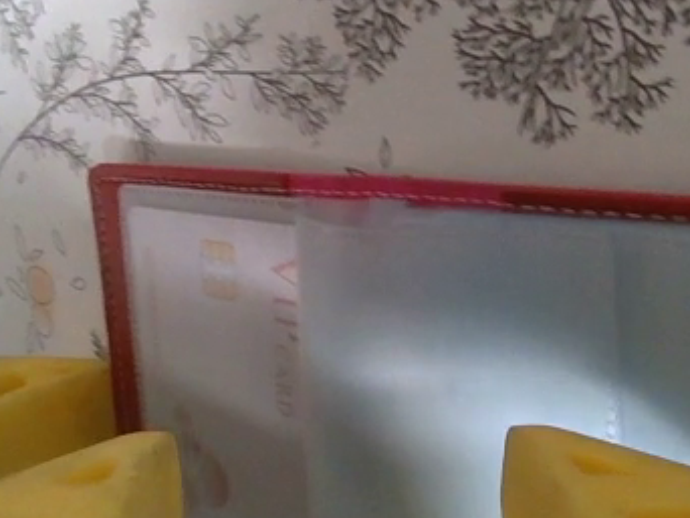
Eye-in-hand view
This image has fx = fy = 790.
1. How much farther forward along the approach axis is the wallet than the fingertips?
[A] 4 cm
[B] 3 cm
[A] 4 cm
